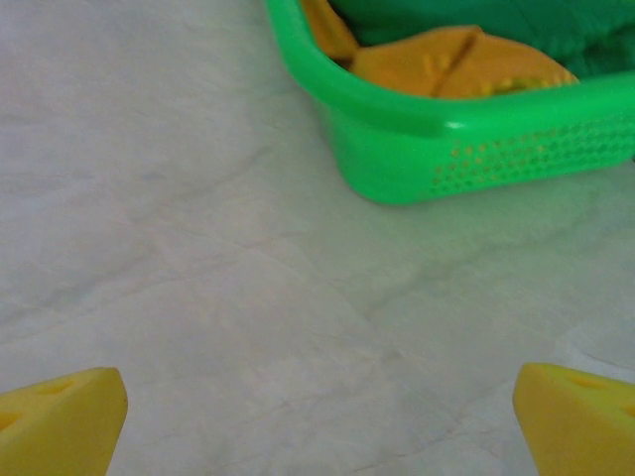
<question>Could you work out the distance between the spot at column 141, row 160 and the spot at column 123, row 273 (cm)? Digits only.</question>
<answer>8.0</answer>
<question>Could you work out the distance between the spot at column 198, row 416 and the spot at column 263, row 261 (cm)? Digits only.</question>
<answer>8.0</answer>
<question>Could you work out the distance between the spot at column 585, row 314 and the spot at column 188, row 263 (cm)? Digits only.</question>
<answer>20.6</answer>
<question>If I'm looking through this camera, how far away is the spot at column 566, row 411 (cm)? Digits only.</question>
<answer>7.6</answer>
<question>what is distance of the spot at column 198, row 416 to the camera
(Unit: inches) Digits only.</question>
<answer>6.5</answer>
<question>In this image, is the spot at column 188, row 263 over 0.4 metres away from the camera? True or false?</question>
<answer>false</answer>
